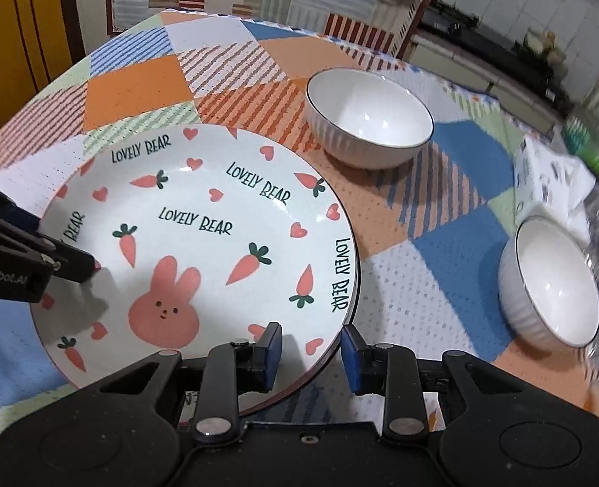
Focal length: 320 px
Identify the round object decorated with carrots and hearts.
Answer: A printed plate
What is the distance between the camera and the spot at (164, 294) (cm)? Use a full sentence.
Answer: The picture puts the spot at (164, 294) at a depth of 18.8 centimeters.
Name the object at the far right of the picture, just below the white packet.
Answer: It is a white bowl.
camera to the tissue pack near (549, 178) distance pls
Report lengths in cm. Use a full sentence.
Answer: The tissue pack near (549, 178) appears at a camera distance of 28.7 centimeters.
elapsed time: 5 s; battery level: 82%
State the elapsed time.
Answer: 5 s
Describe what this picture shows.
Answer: A robot gripper is over a table with a colourful patchwork cloth, where a plate with a cartoon print and two white bowls are set out.
